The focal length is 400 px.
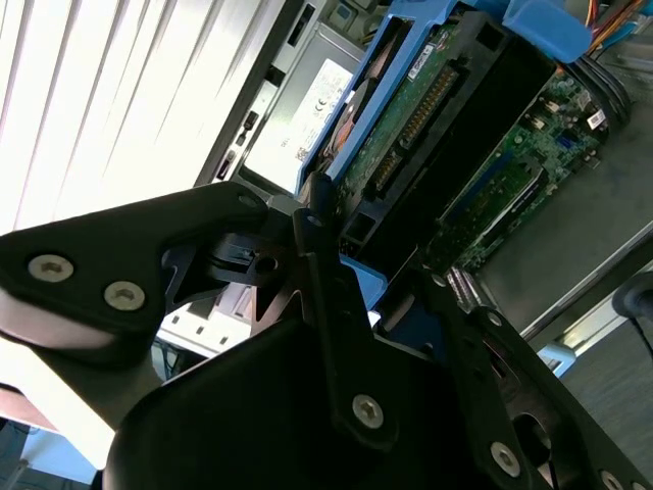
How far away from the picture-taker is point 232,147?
29.8cm

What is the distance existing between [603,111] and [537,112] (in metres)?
0.07

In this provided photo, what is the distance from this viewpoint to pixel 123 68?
427mm

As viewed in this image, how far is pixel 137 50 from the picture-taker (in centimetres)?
41.7

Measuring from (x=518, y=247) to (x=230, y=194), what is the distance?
455 mm

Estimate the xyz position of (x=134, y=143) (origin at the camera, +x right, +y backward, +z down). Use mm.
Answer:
(-224, -469, -116)

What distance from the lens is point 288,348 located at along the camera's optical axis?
0.08 meters

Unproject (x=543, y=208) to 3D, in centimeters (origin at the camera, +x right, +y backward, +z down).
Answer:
(26.0, -47.9, -4.0)

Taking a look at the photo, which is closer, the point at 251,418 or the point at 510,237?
the point at 251,418

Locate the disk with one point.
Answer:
(429, 113)

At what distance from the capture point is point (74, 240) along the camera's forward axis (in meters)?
0.07

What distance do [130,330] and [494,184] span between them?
441 mm

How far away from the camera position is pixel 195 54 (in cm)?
41.9

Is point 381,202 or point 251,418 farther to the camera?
point 381,202

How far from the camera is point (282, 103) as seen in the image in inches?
11.44

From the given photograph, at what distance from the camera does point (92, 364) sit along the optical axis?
0.07 m

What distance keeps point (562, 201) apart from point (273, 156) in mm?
343

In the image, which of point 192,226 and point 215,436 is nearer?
point 215,436
